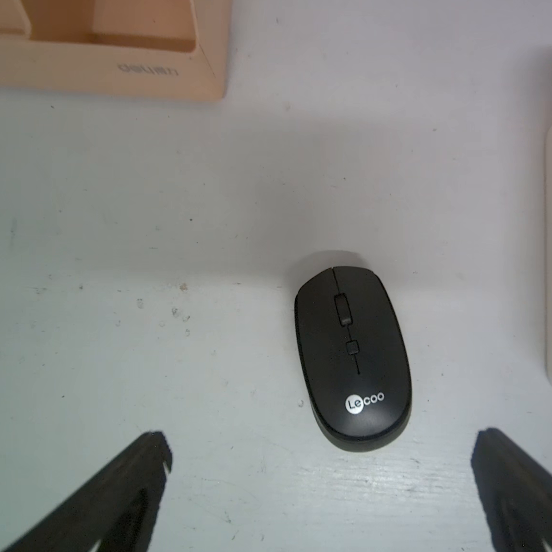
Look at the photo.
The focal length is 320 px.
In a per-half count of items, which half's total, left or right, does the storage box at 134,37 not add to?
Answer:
right
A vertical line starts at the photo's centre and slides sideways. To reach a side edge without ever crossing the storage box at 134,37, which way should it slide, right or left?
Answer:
right
